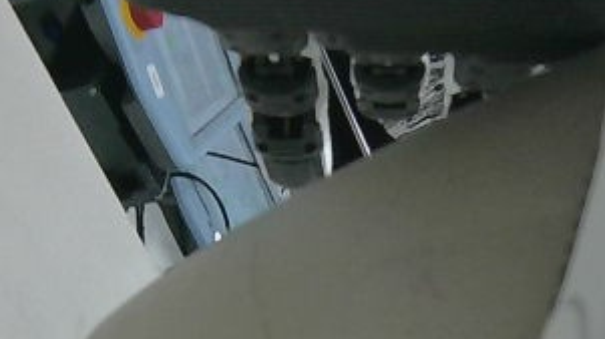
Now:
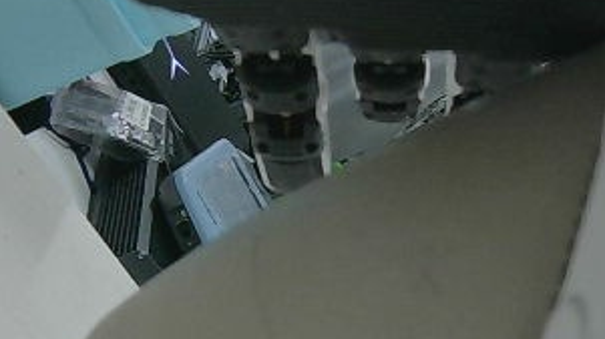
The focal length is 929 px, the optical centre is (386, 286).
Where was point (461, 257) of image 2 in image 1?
moved
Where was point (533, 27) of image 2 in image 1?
on the gripper
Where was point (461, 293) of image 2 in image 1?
moved
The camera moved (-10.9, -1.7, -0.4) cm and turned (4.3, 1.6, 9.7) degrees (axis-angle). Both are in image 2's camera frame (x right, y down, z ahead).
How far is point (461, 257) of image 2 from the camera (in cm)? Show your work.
In image 1: it moved, so can't triangulate
Depth by eye: about 12.3 cm
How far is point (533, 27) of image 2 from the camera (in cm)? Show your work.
In image 1: it moves with the camera, so can't triangulate
Depth by eye: about 11.3 cm
